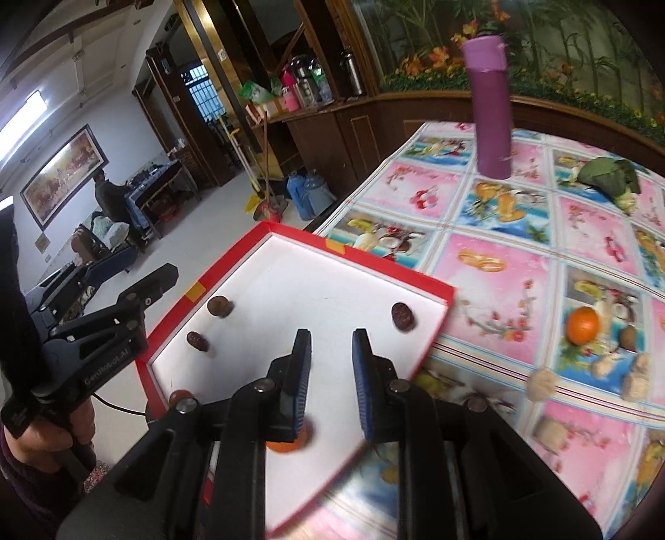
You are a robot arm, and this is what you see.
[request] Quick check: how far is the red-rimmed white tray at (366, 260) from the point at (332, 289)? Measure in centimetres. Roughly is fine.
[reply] The direct distance between the red-rimmed white tray at (366, 260) and the point at (332, 289) works out to 5 cm.
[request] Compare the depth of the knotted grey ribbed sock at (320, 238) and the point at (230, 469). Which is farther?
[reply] I can't tell, because I don't see any knotted grey ribbed sock.
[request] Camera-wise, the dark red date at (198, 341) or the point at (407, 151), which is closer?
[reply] Comparing the dark red date at (198, 341) and the point at (407, 151), the smaller distance from the camera belongs to the dark red date at (198, 341).
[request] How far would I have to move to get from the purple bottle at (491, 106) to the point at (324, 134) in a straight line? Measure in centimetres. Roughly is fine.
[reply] The vector from the purple bottle at (491, 106) to the point at (324, 134) has a length of 130 cm.
